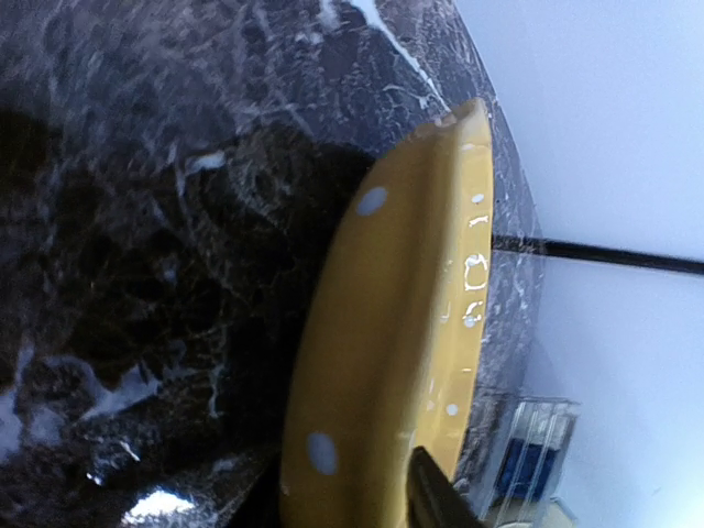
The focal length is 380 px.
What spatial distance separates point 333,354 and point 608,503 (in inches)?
36.54

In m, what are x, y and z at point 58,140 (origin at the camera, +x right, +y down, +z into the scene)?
(-0.053, -0.023, 0.053)

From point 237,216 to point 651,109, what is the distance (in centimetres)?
38.4

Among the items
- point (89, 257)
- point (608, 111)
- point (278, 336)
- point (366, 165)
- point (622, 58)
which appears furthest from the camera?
point (608, 111)

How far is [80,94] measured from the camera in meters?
0.055

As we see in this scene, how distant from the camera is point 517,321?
18.87 inches

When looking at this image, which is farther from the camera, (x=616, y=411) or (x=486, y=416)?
(x=616, y=411)

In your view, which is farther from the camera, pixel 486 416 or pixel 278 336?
pixel 486 416

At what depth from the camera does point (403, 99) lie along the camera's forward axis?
15.1 cm

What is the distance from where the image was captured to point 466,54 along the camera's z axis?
21.4cm

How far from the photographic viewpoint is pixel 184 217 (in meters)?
0.079

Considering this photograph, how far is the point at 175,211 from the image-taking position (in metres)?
0.077

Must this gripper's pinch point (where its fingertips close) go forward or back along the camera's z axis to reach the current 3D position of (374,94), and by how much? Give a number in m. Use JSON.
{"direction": "forward", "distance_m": 0.041}

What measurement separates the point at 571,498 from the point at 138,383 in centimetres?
92.9

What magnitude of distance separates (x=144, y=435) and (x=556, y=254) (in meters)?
0.883

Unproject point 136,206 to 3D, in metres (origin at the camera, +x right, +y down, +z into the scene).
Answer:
(-0.042, -0.012, 0.070)

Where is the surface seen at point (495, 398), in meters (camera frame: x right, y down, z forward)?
(0.193, 0.169, 0.431)

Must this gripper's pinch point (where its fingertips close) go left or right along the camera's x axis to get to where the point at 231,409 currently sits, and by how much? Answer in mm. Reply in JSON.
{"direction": "left", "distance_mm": 33}

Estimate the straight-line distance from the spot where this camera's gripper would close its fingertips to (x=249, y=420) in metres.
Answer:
0.032

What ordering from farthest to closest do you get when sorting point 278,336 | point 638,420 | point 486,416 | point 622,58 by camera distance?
point 638,420 > point 486,416 > point 622,58 > point 278,336

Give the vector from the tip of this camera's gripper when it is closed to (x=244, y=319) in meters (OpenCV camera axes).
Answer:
(-0.029, -0.040, 0.005)

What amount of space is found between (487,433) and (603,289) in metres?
0.503

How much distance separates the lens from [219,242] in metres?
0.088

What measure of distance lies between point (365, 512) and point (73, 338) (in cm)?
6.8

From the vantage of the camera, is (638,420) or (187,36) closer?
(187,36)

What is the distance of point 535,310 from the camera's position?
25.30 inches

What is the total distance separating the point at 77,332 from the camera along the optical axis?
6.1 cm
